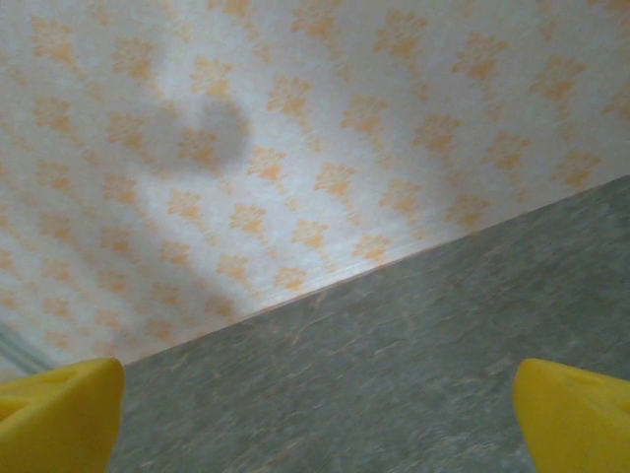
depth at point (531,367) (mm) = 88
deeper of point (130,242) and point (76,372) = point (130,242)
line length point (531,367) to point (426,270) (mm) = 461
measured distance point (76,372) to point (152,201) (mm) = 525
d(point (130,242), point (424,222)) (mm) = 454
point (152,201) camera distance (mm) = 563
